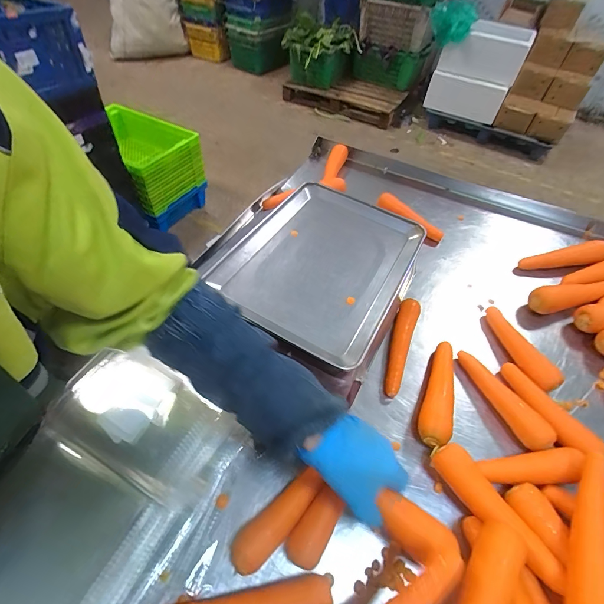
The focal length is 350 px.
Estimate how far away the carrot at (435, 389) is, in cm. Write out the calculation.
Endpoints: (440, 342), (436, 448)
Physical span ≈ 15.6 cm
Apparent span = sqrt((440 - 436)^2 + (448 - 342)^2) = 106 px
Depth = focal length * physical span / apparent span = 350 * 15.6 / 106 = 51.5 cm
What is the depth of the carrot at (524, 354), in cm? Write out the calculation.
Endpoints: (485, 312), (560, 385)
Physical span ≈ 17.6 cm
Apparent span = sqrt((560 - 485)^2 + (385 - 312)^2) = 105 px
Depth = focal length * physical span / apparent span = 350 * 17.6 / 105 = 58.7 cm
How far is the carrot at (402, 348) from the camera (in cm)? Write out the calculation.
Endpoints: (412, 299), (385, 397)
Physical span ≈ 16.4 cm
Apparent span = sqrt((412 - 385)^2 + (397 - 299)^2) = 102 px
Depth = focal length * physical span / apparent span = 350 * 16.4 / 102 = 56.3 cm
